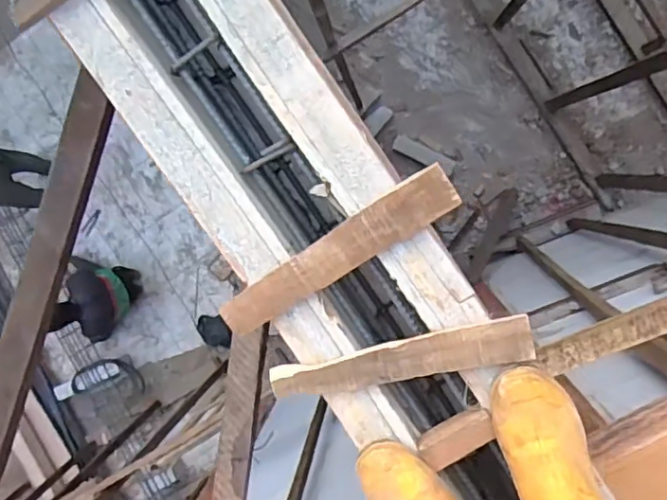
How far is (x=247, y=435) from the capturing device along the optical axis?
3.886ft

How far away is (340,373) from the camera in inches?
30.88

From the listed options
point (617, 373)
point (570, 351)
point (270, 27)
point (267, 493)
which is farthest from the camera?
point (267, 493)

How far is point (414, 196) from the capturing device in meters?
0.73

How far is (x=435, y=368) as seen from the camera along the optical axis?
769mm

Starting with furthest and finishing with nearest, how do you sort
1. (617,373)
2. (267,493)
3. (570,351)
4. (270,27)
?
(267,493)
(617,373)
(570,351)
(270,27)

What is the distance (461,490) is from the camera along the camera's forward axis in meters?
0.84

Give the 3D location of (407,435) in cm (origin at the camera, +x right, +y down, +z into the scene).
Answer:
(9.8, 24.5, 79.7)

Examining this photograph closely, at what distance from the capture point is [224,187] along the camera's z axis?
2.563ft

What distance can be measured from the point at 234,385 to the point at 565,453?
0.65 meters

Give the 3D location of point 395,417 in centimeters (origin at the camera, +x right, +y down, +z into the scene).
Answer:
(8.2, 22.2, 79.9)

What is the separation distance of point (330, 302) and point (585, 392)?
1179 millimetres

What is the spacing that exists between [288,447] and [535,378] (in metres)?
1.83

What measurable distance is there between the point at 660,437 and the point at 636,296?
4.217 feet

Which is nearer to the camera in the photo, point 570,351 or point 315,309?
point 315,309

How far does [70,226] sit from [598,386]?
4.632 ft

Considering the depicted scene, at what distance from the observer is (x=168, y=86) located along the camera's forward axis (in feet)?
2.55

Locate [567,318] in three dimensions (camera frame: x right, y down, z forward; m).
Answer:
(0.906, 0.265, 2.319)

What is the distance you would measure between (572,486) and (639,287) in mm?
1801

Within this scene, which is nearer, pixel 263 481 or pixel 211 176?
pixel 211 176

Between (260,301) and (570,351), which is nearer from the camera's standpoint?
(260,301)

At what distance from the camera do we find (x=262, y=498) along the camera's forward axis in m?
2.30

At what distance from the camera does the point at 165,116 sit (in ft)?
2.55
